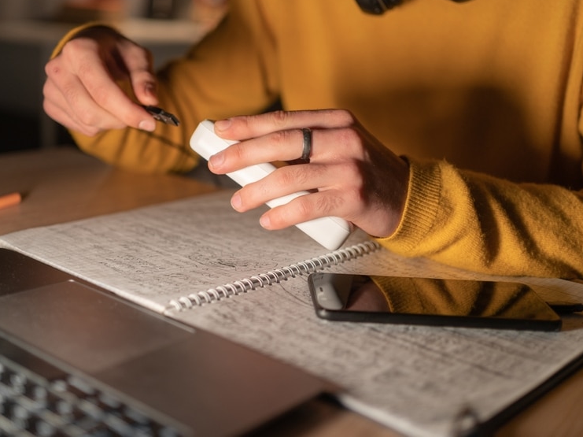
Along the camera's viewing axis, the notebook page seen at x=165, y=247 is 0.726m out.
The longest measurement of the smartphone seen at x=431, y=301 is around 0.142m.
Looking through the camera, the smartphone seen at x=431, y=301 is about 0.629m away.
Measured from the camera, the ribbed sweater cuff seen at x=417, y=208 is 0.681m away.
